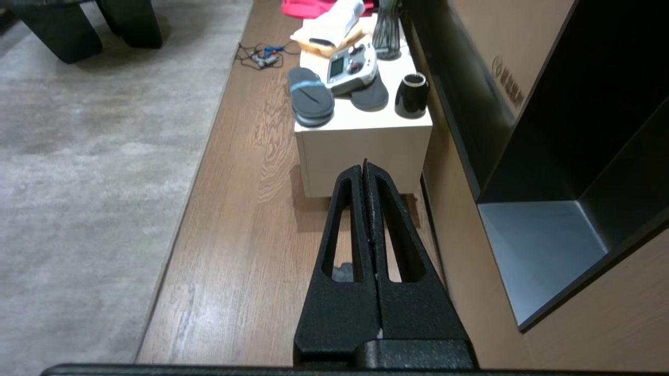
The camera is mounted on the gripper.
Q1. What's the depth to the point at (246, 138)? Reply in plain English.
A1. The estimated depth of the point at (246, 138) from the camera is 149.7 cm.

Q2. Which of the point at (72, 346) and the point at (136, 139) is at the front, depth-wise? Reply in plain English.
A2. Comparing how far the point at (72, 346) and the point at (136, 139) are from the camera, the nearer is the point at (72, 346).

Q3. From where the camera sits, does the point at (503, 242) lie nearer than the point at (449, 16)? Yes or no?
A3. Yes

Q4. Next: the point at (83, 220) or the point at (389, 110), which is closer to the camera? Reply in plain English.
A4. Of the point at (83, 220) and the point at (389, 110), the one in front from the camera's view is the point at (389, 110).

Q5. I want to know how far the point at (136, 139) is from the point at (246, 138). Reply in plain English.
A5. As the crow flies, the point at (136, 139) to the point at (246, 138) is 50.1 cm.

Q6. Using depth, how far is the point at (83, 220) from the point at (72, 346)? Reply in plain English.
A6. The segment joining the point at (83, 220) and the point at (72, 346) has a length of 47.5 cm.

